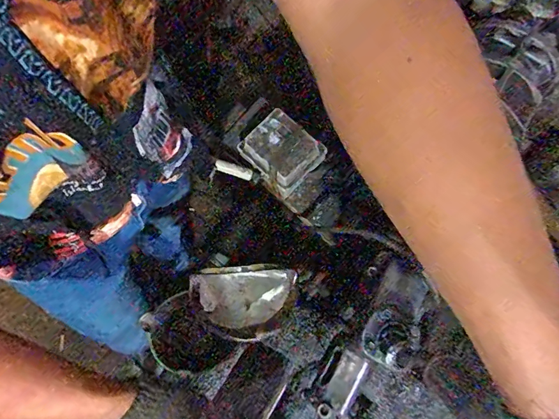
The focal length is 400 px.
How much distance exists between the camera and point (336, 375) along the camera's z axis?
53.1 cm

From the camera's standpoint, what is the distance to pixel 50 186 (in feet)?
1.11

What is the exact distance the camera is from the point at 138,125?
0.43 metres

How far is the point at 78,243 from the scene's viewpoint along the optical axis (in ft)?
1.60

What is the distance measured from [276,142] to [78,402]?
46.9 centimetres

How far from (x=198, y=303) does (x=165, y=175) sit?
7.80 inches

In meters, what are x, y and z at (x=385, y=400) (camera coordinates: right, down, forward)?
(0.152, 0.272, 0.569)

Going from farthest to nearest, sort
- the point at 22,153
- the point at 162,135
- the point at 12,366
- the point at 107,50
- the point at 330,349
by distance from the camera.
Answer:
the point at 330,349
the point at 162,135
the point at 12,366
the point at 22,153
the point at 107,50

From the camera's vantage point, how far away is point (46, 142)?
0.29 m

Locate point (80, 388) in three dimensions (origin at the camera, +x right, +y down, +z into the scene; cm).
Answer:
(-18.5, 16.6, 37.0)

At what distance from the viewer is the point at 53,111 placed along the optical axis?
264 millimetres

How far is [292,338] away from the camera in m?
0.57

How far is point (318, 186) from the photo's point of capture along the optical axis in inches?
27.72

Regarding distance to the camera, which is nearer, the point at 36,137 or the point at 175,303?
the point at 36,137

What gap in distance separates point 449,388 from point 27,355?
0.51m

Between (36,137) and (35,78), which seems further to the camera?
(36,137)

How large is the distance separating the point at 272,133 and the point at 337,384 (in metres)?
0.41

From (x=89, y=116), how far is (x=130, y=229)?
310mm

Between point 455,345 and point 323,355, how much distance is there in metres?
0.18

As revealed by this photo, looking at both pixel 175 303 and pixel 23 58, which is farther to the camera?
pixel 175 303

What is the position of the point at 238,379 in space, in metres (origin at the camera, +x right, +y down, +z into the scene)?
(-0.058, 0.243, 0.571)

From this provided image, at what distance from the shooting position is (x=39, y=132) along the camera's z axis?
277 millimetres

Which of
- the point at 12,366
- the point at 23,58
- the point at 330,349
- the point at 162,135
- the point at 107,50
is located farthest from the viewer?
the point at 330,349
